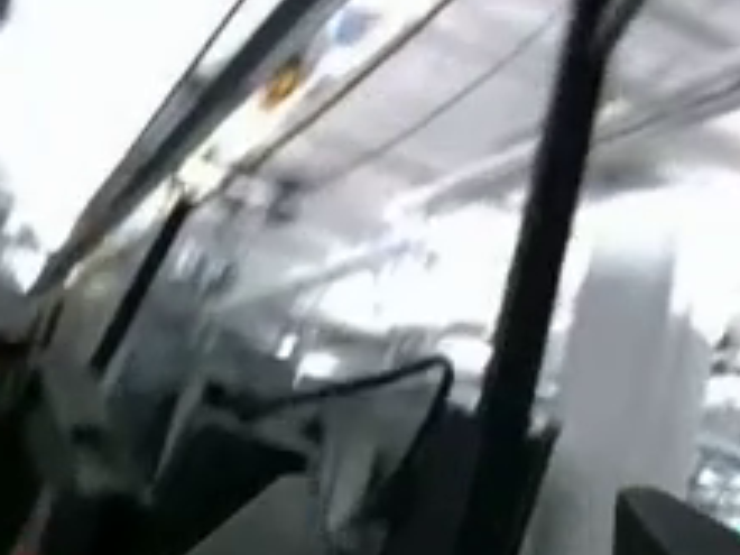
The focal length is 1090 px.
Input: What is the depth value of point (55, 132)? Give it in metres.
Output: 4.431 m
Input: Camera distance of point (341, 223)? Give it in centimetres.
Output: 460.1 cm
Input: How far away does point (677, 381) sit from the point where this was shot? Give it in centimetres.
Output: 375.7 cm
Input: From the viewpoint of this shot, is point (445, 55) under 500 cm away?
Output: yep
